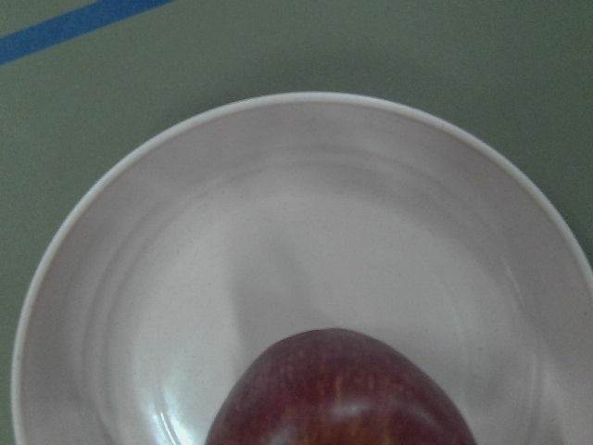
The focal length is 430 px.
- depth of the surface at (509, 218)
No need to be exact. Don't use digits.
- Fifteen centimetres.
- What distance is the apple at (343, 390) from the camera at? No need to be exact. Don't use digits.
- Thirteen centimetres.
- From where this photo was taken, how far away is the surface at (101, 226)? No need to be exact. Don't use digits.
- Fifteen centimetres.
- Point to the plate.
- (279, 205)
